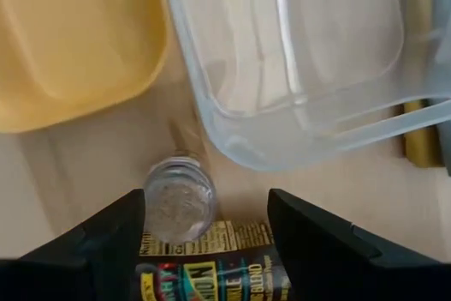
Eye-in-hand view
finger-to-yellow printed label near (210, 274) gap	6.2 centimetres.
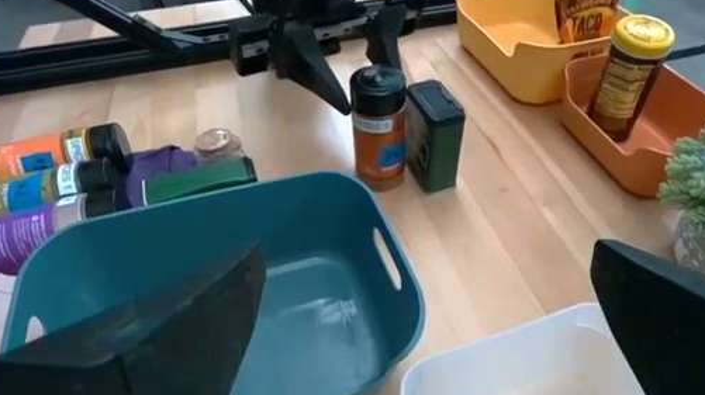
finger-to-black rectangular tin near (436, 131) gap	26.7 centimetres.
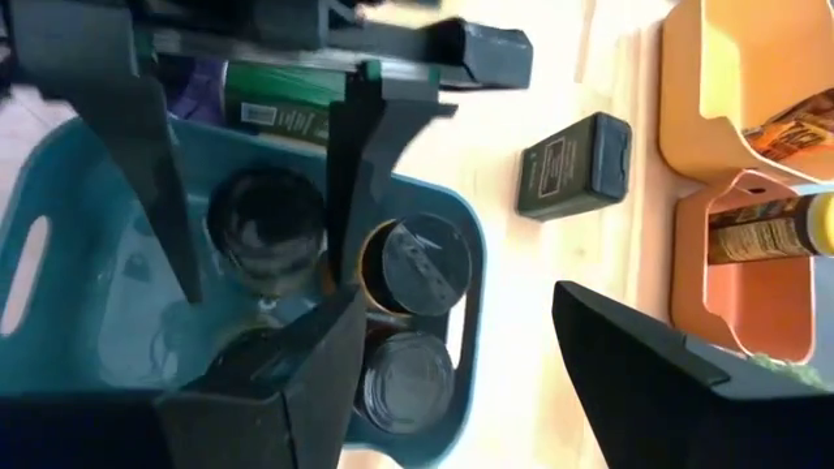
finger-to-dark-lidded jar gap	8.9 centimetres.
